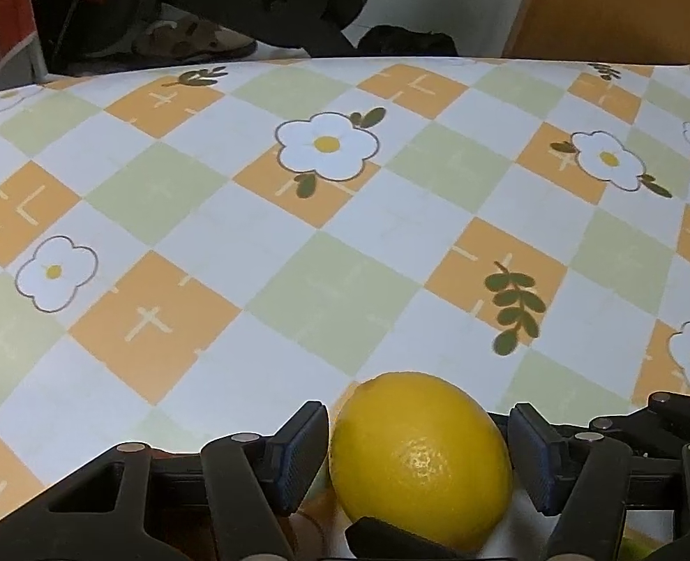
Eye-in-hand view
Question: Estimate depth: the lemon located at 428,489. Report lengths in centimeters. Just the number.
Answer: 13.3

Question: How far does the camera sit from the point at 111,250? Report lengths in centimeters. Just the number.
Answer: 22.6

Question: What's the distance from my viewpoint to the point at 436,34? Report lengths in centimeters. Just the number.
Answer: 107.5

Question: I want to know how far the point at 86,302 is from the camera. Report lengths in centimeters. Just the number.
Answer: 21.1

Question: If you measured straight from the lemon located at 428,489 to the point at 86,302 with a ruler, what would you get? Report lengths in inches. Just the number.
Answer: 6.5

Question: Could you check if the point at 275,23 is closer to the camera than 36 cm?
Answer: No.

